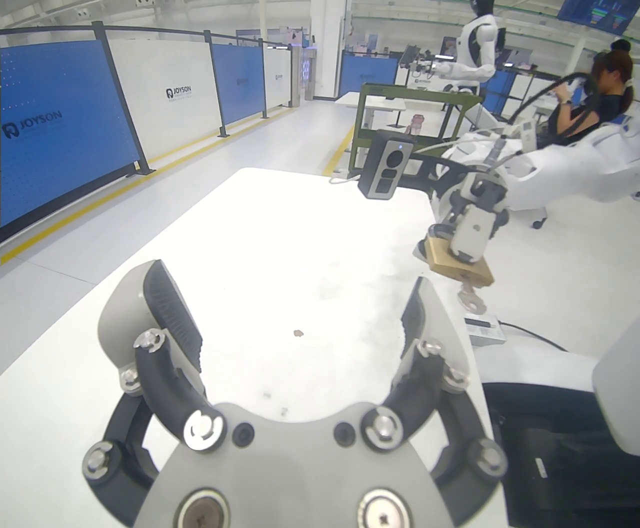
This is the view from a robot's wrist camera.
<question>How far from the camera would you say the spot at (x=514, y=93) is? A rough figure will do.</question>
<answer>3.3 metres</answer>
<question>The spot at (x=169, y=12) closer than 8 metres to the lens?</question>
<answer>Yes</answer>
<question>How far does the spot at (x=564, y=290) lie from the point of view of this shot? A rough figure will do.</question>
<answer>1.3 metres</answer>
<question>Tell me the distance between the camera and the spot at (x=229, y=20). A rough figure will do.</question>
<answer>3.7 metres</answer>
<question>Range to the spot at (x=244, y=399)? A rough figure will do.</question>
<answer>0.3 metres</answer>
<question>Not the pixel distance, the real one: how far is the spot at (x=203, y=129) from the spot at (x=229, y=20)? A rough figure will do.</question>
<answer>2.6 metres</answer>
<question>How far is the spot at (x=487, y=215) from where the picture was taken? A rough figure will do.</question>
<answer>0.2 metres</answer>
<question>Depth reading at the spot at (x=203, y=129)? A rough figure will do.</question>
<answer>2.9 metres</answer>
